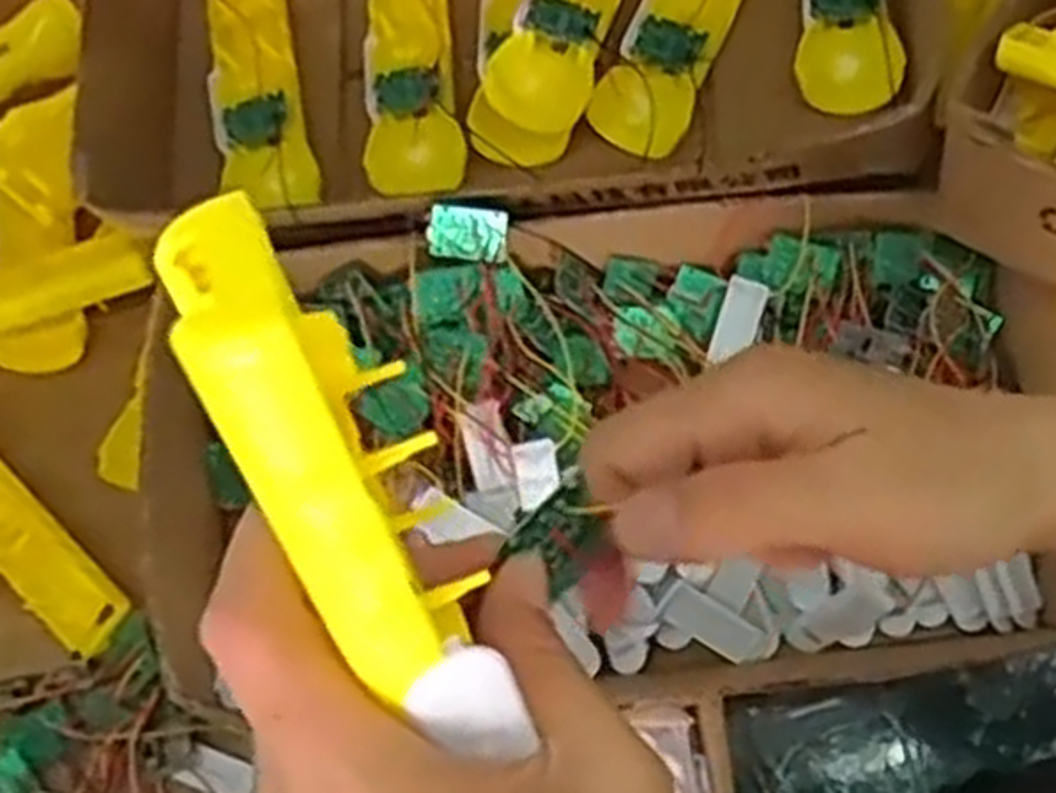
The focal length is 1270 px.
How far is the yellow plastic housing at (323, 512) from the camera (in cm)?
21.8
